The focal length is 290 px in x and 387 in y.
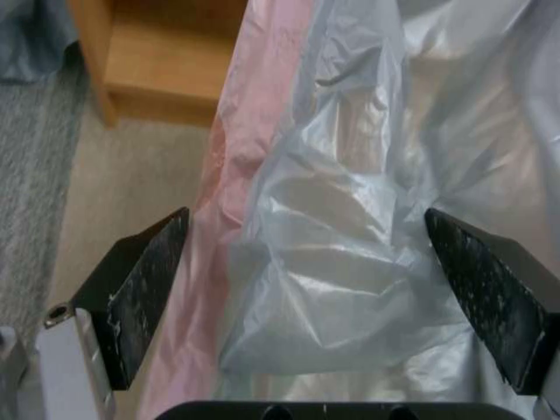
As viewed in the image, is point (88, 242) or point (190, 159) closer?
point (88, 242)

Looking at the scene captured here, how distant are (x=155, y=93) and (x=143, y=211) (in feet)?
0.383

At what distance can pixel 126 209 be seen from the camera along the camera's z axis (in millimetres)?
373

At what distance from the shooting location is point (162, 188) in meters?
0.395

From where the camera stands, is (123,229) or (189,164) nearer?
(123,229)

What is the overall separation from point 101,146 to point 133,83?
0.086m

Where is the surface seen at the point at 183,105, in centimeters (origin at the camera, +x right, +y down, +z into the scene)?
(-13.7, -11.1, 40.5)

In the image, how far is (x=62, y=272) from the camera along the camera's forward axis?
1.094 feet

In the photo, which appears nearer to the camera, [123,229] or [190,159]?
[123,229]

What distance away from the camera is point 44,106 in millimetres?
387

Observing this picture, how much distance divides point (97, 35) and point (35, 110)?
0.142 m

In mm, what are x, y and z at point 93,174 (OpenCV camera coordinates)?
(-247, -34, 376)

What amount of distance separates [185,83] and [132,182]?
0.125 m

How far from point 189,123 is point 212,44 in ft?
0.304

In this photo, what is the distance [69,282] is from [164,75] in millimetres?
223

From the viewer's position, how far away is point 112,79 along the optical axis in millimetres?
354

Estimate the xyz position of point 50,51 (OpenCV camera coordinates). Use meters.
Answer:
(-0.318, -0.164, 0.392)

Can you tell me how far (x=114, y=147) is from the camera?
1.297ft

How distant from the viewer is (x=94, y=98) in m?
0.410

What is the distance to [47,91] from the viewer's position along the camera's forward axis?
39.4 cm

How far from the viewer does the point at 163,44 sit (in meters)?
0.392
